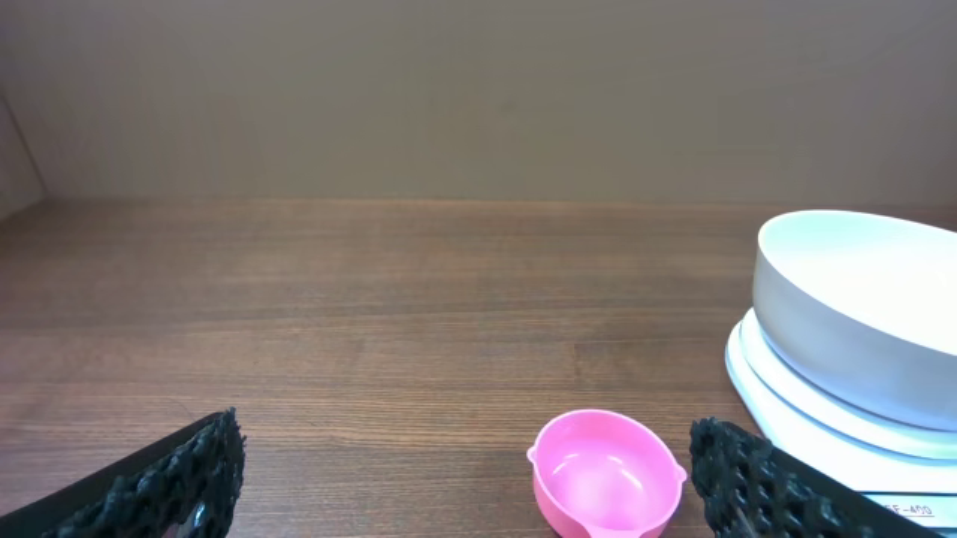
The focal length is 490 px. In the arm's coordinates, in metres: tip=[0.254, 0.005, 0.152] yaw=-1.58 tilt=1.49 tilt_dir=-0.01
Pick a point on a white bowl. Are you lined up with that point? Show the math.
White bowl: at (856, 269)
Where the gripper would land, going straight down: below the image
Gap right in the image: about 0.276 m
Gap up in the image: about 0.238 m
Image right, in the arm's axes = (cos(yaw), sin(yaw)) = (cos(-1.58), sin(-1.58)) = (-0.009, -1.000)
Image up, in the arm's axes = (-sin(yaw), cos(yaw)) = (1.000, -0.009)
Move = gap right * image right + gap up * image up = 0.276 * (-0.009, -1.000) + 0.238 * (1.000, -0.009) = (0.236, -0.278) m
Goal = tip + move = (0.254, 0.005) + (0.236, -0.278) = (0.490, -0.273) m
Distance to move = sqrt(0.236^2 + (-0.278)^2) = 0.365 m
Lined up (within 0.02 m)? 0.365 >= 0.02, so no
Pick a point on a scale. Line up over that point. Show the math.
Scale: at (805, 420)
Where the gripper would land, going straight down: below the image
Gap right in the image: about 0.195 m
Gap up in the image: about 0.135 m
Image right, in the arm's axes = (cos(yaw), sin(yaw)) = (cos(-1.58), sin(-1.58)) = (-0.009, -1.000)
Image up, in the arm's axes = (-sin(yaw), cos(yaw)) = (1.000, -0.009)
Move = gap right * image right + gap up * image up = 0.195 * (-0.009, -1.000) + 0.135 * (1.000, -0.009) = (0.133, -0.196) m
Goal = tip + move = (0.254, 0.005) + (0.133, -0.196) = (0.387, -0.191) m
Distance to move = sqrt(0.133^2 + (-0.196)^2) = 0.237 m
Lined up already (within 0.02 m)? 0.237 >= 0.02, so no
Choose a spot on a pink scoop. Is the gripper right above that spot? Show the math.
Pink scoop: at (609, 472)
Where the gripper would land, going straight down: below the image
Gap right in the image: about 0.073 m
Gap up in the image: about 0.109 m
Image right, in the arm's axes = (cos(yaw), sin(yaw)) = (cos(-1.58), sin(-1.58)) = (-0.009, -1.000)
Image up, in the arm's axes = (-sin(yaw), cos(yaw)) = (1.000, -0.009)
Move = gap right * image right + gap up * image up = 0.073 * (-0.009, -1.000) + 0.109 * (1.000, -0.009) = (0.108, -0.074) m
Goal = tip + move = (0.254, 0.005) + (0.108, -0.074) = (0.362, -0.069) m
Distance to move = sqrt(0.108^2 + (-0.074)^2) = 0.131 m
Lined up (within 0.02 m)? 0.131 >= 0.02, so no
